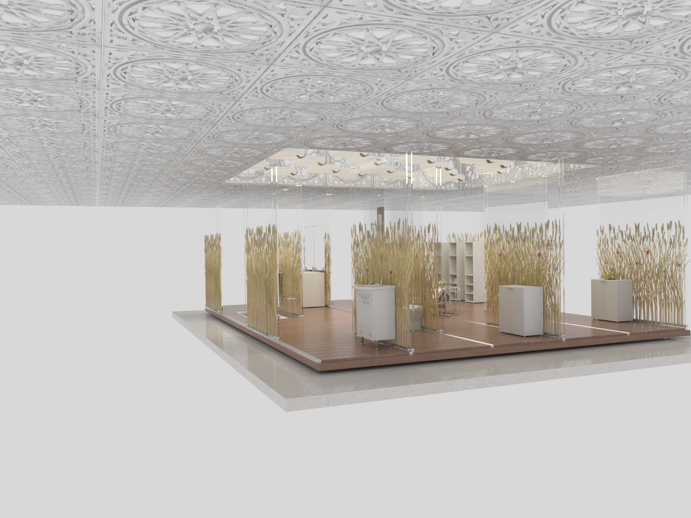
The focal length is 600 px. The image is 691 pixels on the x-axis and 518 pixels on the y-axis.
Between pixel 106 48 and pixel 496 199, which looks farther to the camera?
pixel 496 199

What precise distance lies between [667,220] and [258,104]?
23.9 feet

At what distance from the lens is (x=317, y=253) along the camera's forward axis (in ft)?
46.9

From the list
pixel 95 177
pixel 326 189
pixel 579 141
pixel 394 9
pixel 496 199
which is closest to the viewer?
pixel 394 9

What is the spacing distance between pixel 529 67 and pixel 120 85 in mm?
3494

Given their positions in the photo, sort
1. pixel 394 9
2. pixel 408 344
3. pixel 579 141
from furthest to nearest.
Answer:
pixel 579 141 → pixel 408 344 → pixel 394 9

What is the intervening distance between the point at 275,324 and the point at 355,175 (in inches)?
100

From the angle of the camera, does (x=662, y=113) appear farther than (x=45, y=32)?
Yes

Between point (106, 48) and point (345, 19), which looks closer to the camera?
point (345, 19)

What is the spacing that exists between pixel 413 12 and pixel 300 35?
0.82 m

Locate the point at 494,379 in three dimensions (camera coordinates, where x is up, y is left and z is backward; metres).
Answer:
(-1.40, -1.73, -6.97)

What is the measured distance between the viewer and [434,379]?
268 inches

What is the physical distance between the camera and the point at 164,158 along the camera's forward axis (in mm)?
9360

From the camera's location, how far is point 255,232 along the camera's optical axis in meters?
9.74

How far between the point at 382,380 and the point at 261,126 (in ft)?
10.8

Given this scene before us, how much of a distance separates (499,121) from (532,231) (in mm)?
2666

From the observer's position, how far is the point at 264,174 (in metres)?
9.17

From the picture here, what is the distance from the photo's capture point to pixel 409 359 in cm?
758

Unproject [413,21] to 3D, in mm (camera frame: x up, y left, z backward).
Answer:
(1536, -439, -3875)

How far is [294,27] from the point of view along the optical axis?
3940 mm

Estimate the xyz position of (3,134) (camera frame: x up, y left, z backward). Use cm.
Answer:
(153, 419, -734)

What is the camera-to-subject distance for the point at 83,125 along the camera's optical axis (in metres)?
6.91

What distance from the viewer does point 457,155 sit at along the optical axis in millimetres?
9479
